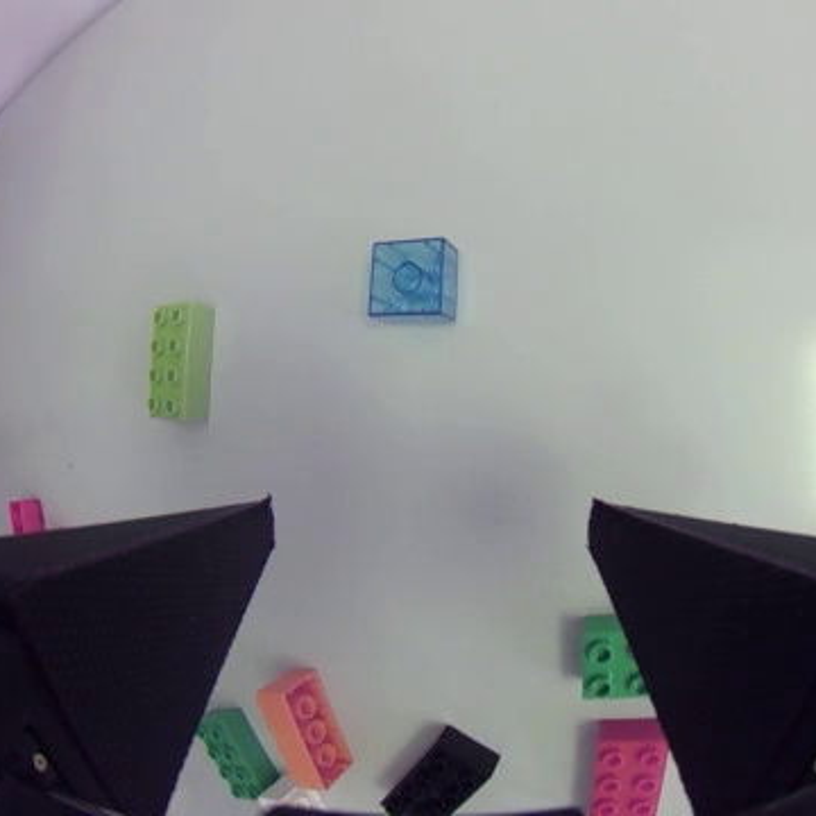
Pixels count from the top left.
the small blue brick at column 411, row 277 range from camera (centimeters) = 20
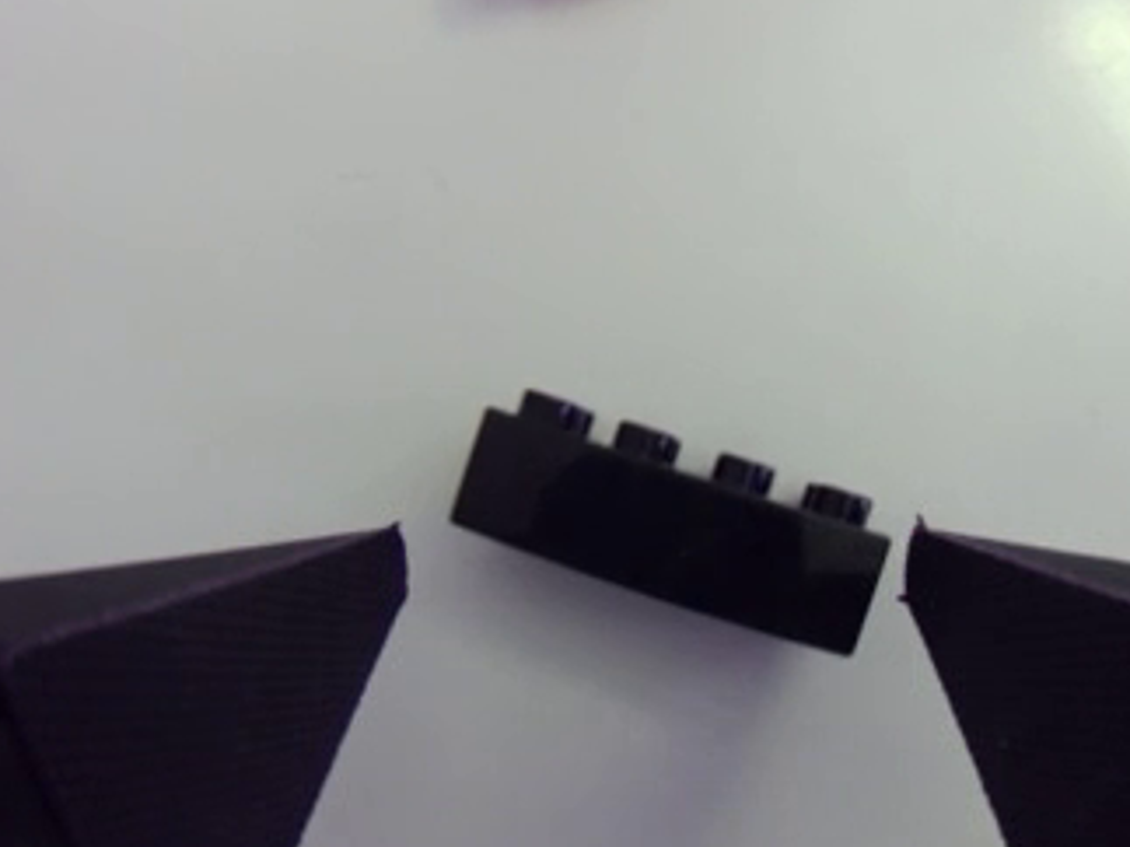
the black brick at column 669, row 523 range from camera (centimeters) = 11
